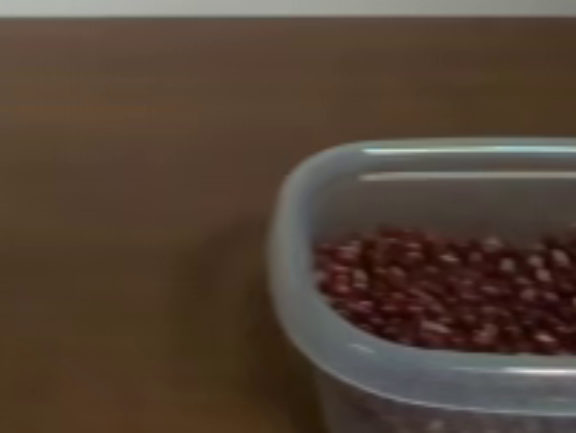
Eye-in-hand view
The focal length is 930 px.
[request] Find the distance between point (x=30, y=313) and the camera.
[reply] 37.0cm
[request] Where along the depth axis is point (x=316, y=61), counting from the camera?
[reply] 56.7cm
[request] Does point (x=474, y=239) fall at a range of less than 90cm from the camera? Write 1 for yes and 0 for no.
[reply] 1
